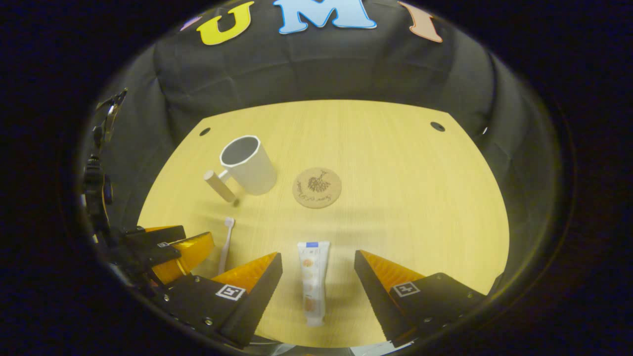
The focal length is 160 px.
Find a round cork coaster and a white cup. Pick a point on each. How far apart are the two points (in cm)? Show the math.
Round cork coaster: at (317, 182), depth ≈ 31.7 cm
White cup: at (249, 164), depth ≈ 23.5 cm
Gap across the image ≈ 11.0 cm
Depth gap = 31.7 − 23.5 = 8.2 cm
Distance = √(gap across the image² + depth gap²) = √(11.0² + 8.2²) = 13.7 cm
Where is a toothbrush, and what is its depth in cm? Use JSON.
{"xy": [229, 221], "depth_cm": 29.5}
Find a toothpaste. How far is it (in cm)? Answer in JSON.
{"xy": [313, 250], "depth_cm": 23.5}
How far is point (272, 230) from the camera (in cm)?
27.9
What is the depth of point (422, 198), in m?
0.262
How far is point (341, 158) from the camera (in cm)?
35.1
